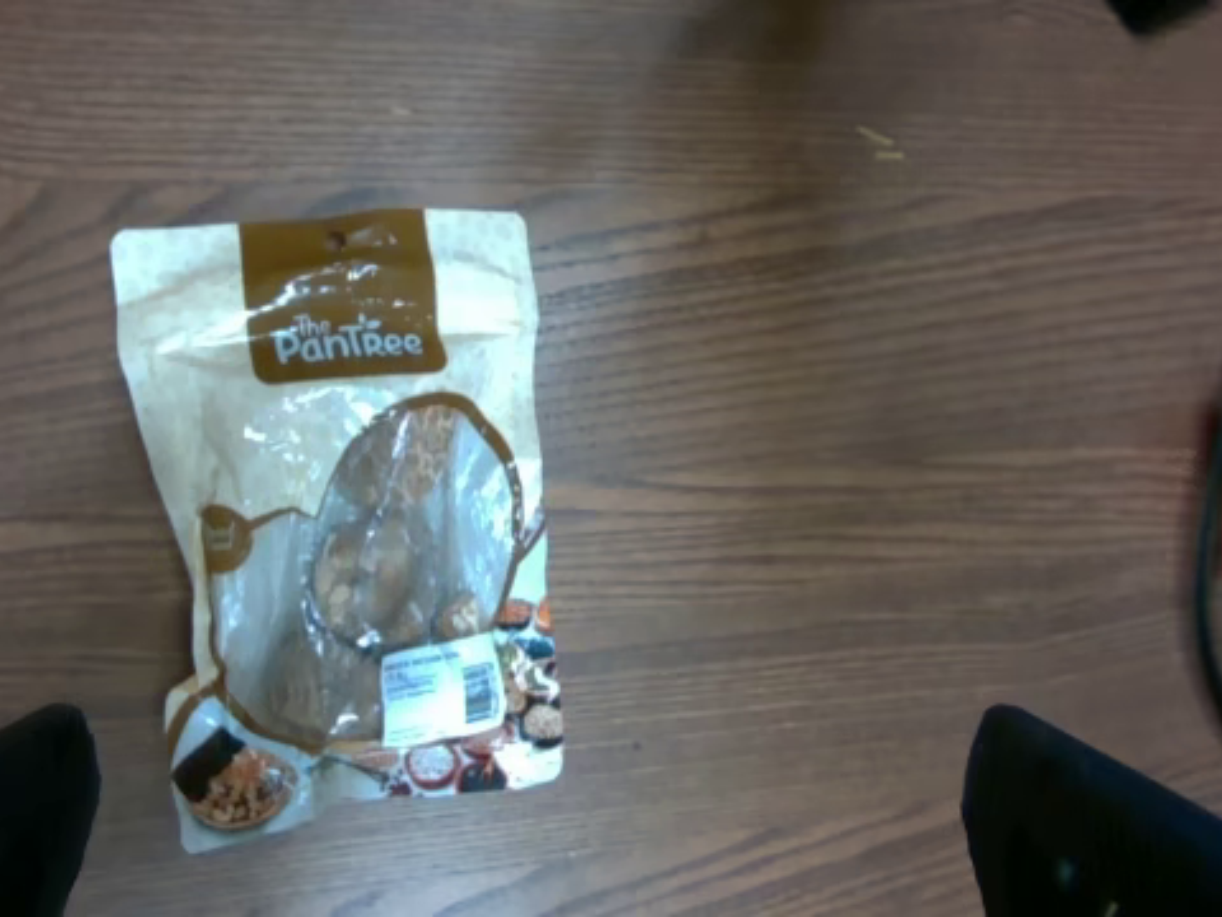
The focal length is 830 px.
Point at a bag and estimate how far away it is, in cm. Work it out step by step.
Position in the image: (329, 334)
Opposite edges: (320, 223), (364, 797)
Size in pixels = sqrt((364 - 320)^2 + (797 - 223)^2) = 576 px
Actual size: about 21.4 cm
Distance from the camera = focal length * actual size / size in pixels = 830 * 21.4 / 576 = 30.8 cm
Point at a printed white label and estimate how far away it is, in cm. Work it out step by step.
Position in the image: (444, 678)
Opposite edges: (383, 703), (500, 679)
Size in pixels = sqrt((500 - 383)^2 + (703 - 679)^2) = 119 px
Actual size: about 4.6 cm
Distance from the camera = focal length * actual size / size in pixels = 830 * 4.6 / 119 = 32.1 cm
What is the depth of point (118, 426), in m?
0.31
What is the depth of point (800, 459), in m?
0.36
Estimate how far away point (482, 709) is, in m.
0.32
